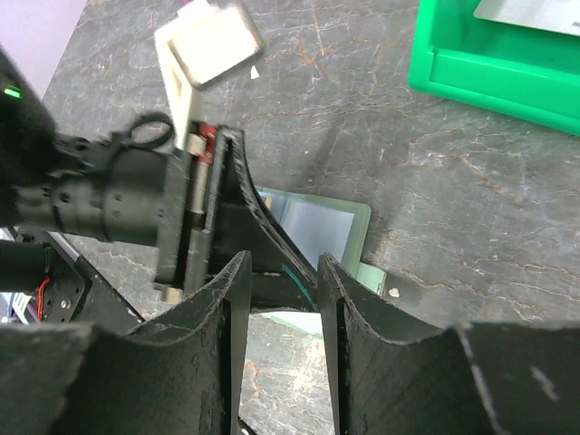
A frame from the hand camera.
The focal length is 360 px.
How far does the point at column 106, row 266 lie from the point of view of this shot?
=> 0.408 meters.
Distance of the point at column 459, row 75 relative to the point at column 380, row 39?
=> 0.103 meters.
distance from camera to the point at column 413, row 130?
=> 0.264 meters.
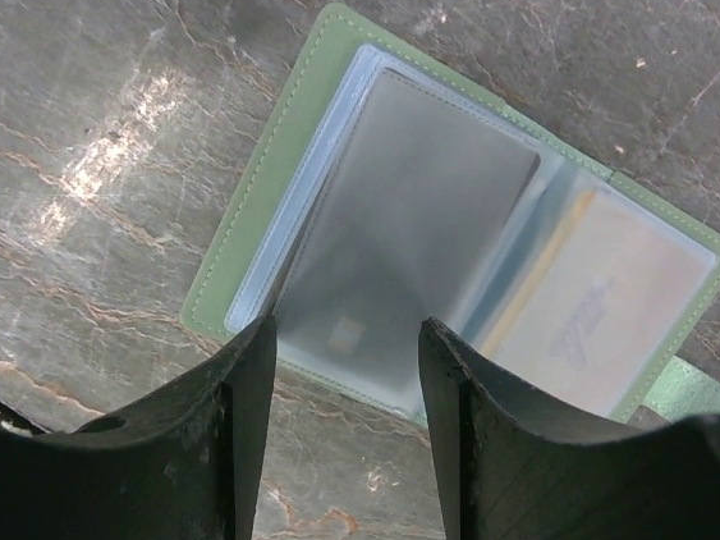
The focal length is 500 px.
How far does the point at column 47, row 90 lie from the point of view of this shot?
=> 0.137 meters.
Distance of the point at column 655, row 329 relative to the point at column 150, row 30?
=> 0.186 meters.
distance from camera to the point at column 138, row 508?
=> 0.054 meters.
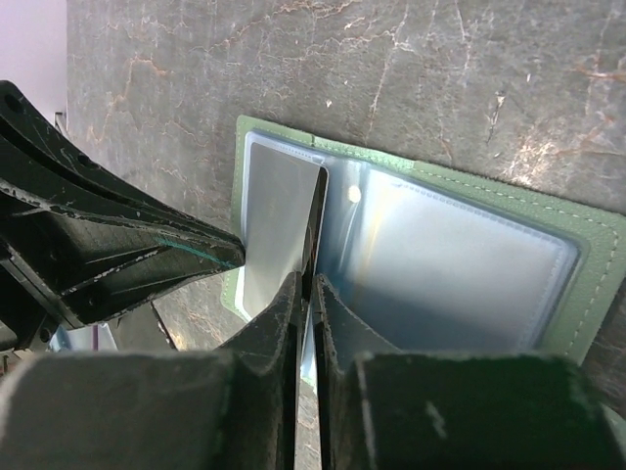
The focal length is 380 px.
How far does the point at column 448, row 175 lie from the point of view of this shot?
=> 0.114 meters.
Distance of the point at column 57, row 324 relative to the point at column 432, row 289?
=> 0.165 meters.
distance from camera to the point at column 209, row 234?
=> 0.181 meters.
